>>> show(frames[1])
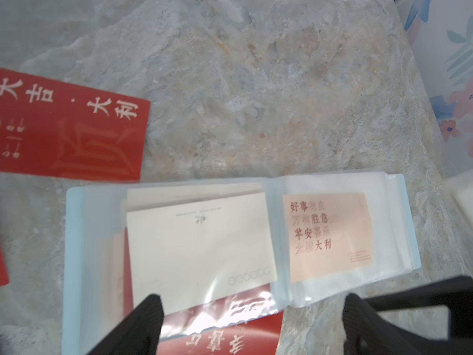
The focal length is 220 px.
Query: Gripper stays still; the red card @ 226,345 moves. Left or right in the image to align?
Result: right
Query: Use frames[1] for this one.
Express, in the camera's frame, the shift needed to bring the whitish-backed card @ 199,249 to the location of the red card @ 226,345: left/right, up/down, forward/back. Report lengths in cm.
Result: 2.6 cm right, then 9.9 cm down, then 1.1 cm forward
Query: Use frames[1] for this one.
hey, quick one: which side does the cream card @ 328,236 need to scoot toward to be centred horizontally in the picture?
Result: left
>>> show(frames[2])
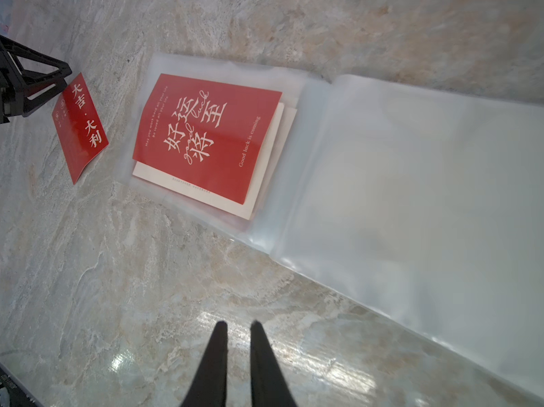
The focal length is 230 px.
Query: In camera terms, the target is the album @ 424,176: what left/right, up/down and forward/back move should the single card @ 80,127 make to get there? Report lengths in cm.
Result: 40.7 cm right, then 10.4 cm down, then 23.0 cm back
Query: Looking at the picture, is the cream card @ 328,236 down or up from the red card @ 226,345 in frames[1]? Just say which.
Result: up
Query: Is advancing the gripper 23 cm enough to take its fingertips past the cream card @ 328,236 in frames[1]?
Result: yes
